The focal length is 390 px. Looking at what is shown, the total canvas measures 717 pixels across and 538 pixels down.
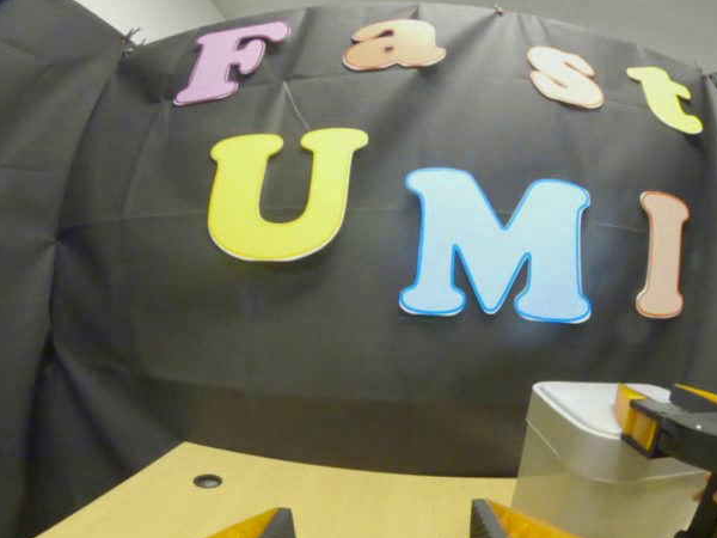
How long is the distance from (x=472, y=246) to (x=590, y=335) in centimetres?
29.7

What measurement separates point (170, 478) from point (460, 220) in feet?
2.567

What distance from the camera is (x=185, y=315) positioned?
71.9 cm

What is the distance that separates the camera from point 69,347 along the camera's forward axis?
720 millimetres

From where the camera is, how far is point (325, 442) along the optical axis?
26.74 inches

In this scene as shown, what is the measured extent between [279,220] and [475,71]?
58.2cm

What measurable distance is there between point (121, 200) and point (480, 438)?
978 millimetres

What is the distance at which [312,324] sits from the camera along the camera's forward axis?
2.311 feet

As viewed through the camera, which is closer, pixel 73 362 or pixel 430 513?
pixel 430 513

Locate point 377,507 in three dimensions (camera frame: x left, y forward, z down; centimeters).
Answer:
(-2.8, 51.8, 44.4)

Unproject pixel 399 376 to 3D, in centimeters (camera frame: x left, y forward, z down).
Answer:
(-7.7, 67.9, 22.4)

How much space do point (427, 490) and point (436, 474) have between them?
78 millimetres

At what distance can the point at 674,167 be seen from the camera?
2.024 ft

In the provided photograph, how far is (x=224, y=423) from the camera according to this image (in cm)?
69.8

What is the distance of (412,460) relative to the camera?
2.159 feet

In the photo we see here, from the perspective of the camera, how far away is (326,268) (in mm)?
714

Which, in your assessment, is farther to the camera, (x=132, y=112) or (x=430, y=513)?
(x=132, y=112)

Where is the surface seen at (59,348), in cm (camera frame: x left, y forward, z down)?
(74.8, 71.9, 17.0)

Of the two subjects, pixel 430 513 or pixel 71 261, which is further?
pixel 71 261

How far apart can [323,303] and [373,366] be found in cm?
16.4

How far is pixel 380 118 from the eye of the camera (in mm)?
749
